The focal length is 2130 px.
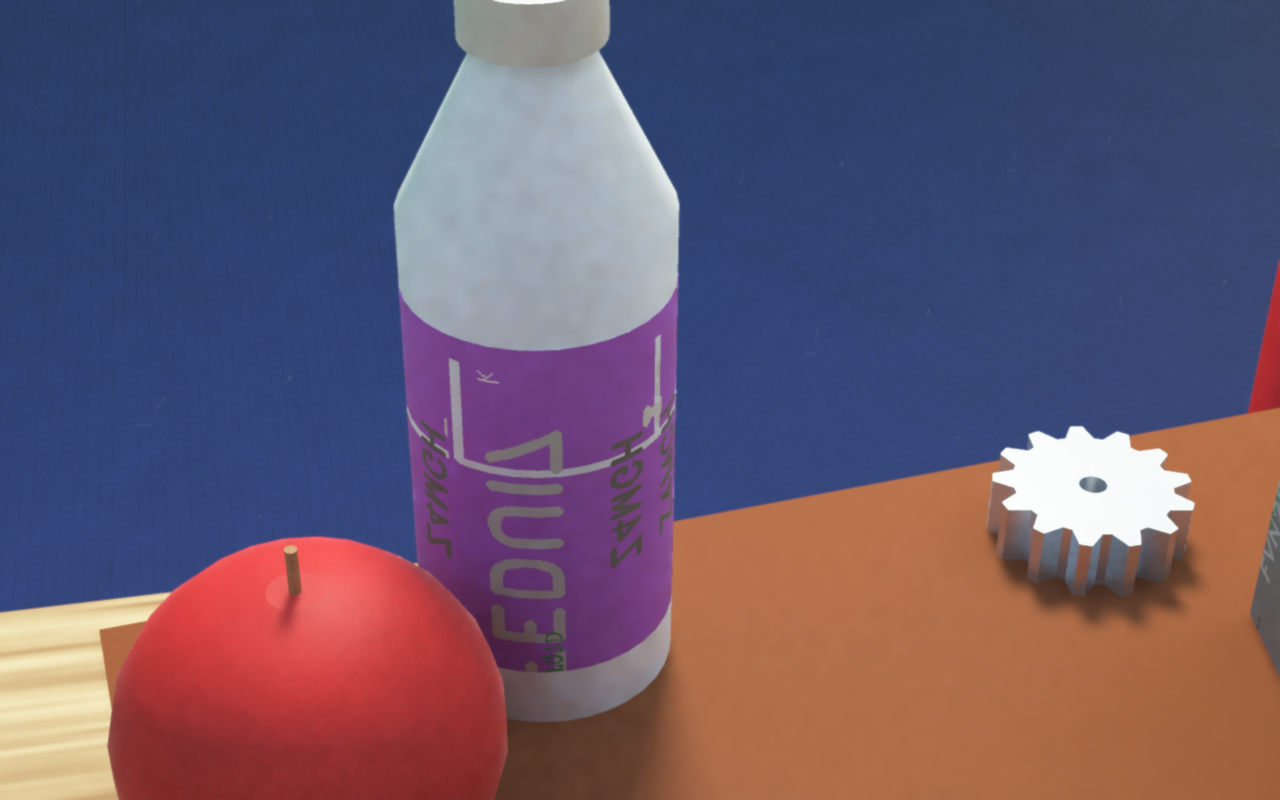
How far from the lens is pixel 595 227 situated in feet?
1.363

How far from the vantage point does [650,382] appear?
1.451 ft

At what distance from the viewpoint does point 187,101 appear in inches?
94.49

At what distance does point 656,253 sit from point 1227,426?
0.721ft

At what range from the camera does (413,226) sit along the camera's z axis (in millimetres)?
424

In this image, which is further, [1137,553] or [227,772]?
[1137,553]

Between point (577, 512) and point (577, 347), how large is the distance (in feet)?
0.136

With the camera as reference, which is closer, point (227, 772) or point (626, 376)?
point (227, 772)

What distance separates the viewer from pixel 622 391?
0.436m

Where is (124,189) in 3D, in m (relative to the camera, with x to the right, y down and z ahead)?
(-0.540, -0.221, 2.233)

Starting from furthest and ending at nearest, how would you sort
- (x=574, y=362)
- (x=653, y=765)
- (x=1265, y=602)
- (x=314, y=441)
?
(x=314, y=441)
(x=1265, y=602)
(x=653, y=765)
(x=574, y=362)

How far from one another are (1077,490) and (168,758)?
24.1 centimetres

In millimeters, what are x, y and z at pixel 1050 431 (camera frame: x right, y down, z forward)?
(363, 28, 1885)

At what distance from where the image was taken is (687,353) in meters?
1.984

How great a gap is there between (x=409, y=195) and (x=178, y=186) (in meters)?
1.872

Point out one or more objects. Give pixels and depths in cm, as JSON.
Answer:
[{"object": "bottle", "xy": [543, 358], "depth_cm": 42.4}]

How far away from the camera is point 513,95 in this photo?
0.409 metres

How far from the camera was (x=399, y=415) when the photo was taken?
74.75 inches
